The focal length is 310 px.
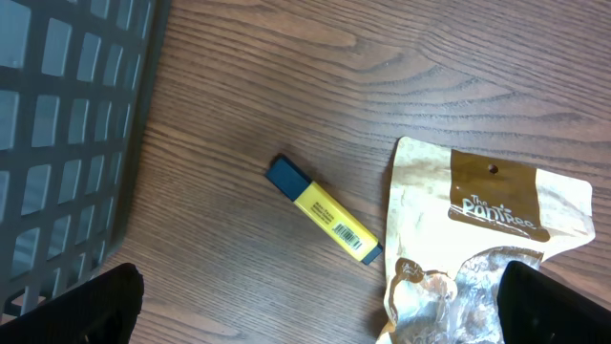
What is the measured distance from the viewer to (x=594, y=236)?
22.9cm

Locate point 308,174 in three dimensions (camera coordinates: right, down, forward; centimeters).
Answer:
(0.2, 0.1, 26.7)

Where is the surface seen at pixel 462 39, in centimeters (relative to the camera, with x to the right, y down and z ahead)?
(12.3, -10.5, 24.3)

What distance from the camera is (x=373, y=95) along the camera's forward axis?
0.25 m

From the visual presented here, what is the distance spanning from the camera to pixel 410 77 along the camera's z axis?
0.25m

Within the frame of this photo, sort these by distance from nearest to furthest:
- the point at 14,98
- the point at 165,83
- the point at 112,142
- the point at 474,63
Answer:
the point at 14,98 → the point at 112,142 → the point at 474,63 → the point at 165,83

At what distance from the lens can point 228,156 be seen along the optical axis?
27.1 cm

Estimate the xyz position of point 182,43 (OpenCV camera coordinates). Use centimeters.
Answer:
(-10.5, -11.0, 26.1)

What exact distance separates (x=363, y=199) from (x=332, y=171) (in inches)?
1.39

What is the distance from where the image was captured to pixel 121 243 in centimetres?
28.6

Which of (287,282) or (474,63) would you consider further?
(287,282)

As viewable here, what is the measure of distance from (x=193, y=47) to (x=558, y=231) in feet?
1.05

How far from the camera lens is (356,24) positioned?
248mm

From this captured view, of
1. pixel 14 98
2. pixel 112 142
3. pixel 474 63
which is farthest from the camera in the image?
pixel 474 63

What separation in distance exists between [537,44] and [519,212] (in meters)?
0.13

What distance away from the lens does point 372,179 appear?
26.3cm

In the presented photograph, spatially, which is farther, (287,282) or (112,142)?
(287,282)

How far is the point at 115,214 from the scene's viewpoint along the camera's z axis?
0.843 feet

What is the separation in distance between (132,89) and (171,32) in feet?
0.24

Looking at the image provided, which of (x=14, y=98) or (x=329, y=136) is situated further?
(x=329, y=136)

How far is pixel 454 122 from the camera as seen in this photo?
25.1 cm

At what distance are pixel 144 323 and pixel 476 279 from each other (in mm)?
305

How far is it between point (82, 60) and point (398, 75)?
0.700 feet
